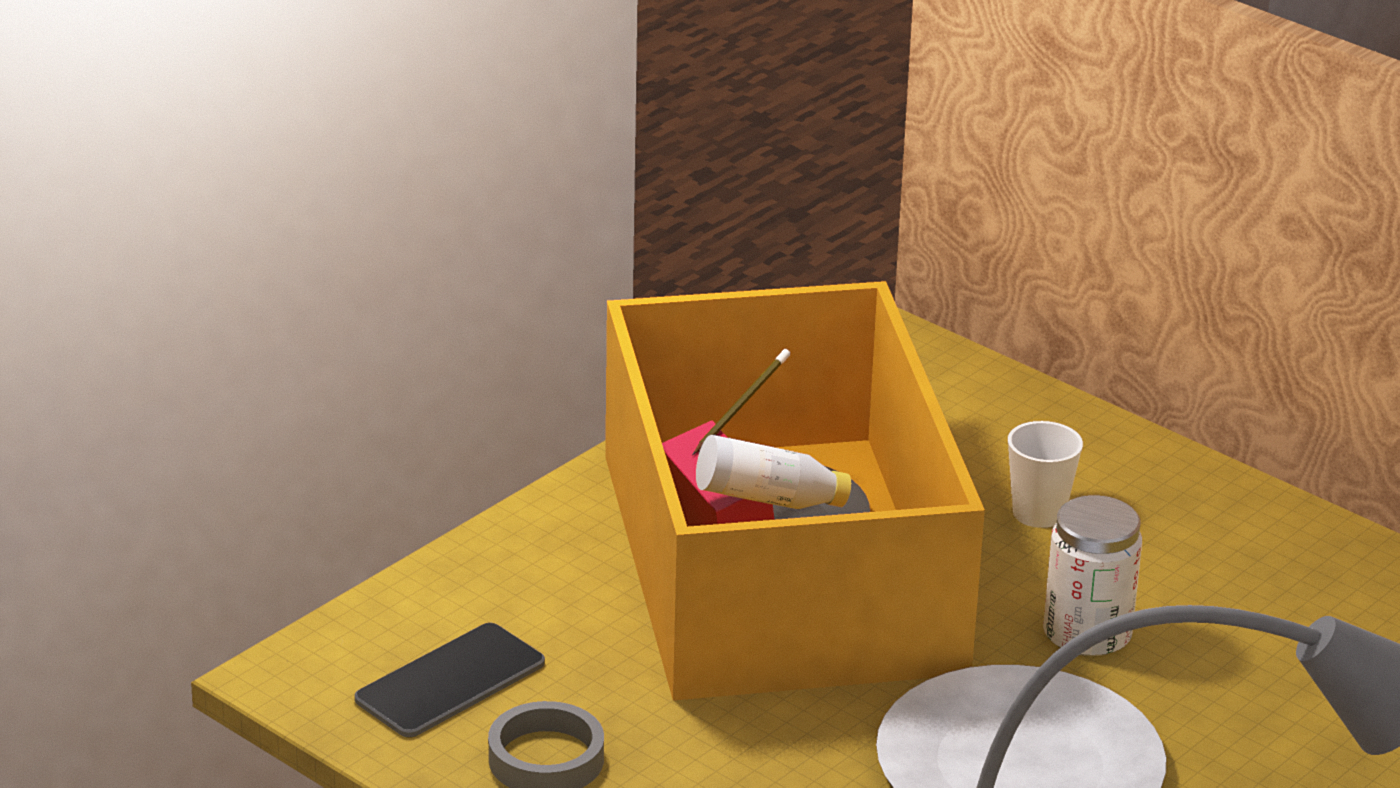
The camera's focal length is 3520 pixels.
From where this photo was taken, how far away is the phone at (449, 679), in m?
Roughly 2.99 m
Calculate the distance from the cup at (1042, 470) to the phone at (449, 679). (Unit: m)
Roughly 0.58 m
Say which is more distant from the camera: the surface at (415, 219) or the bottle at (768, 475).
The surface at (415, 219)
Work out whether the surface at (897, 770) or the surface at (981, 404) is the more distant one.
The surface at (981, 404)
Quick check: how far is the surface at (1082, 728) from the bottle at (768, 475), in m?
Roughly 0.34 m
Range to the cup at (1042, 470), in m?
Roughly 3.17 m
What distance is the surface at (1074, 583) from the camera at, in m?
Roughly 3.01 m
